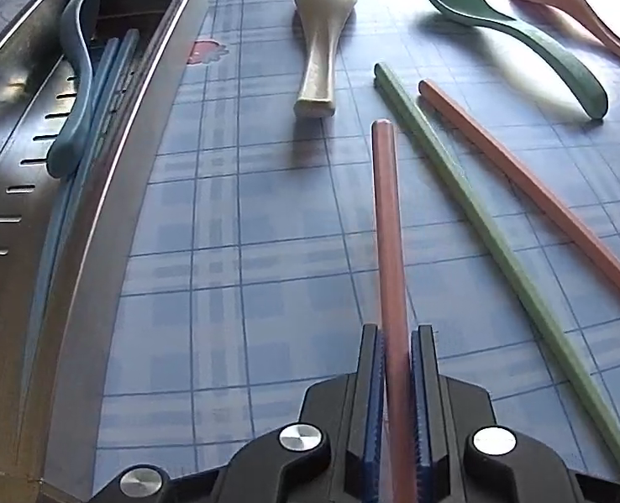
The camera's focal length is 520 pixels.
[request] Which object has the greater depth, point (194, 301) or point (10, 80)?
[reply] point (10, 80)
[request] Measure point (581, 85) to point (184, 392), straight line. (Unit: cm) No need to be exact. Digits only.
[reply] 21
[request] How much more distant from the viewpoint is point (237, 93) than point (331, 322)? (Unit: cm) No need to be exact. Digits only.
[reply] 7
